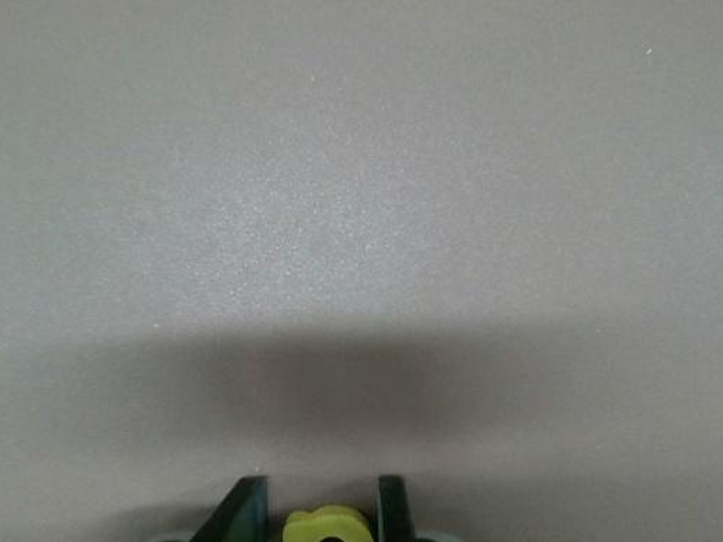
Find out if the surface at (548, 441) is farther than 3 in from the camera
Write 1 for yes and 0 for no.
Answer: 1
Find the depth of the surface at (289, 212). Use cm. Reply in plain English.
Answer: The camera is separated from the surface at (289, 212) by 14.9 cm.
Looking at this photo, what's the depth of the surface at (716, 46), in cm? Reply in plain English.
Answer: From where the picture was taken, the surface at (716, 46) is about 15.6 cm away.
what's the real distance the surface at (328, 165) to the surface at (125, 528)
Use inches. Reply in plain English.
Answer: Between the surface at (328, 165) and the surface at (125, 528), the distance is 4.4 in.
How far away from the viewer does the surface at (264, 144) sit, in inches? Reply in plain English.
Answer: The distance from the camera to the surface at (264, 144) is 5.9 in.
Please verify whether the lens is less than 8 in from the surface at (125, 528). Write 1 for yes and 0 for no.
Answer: 1
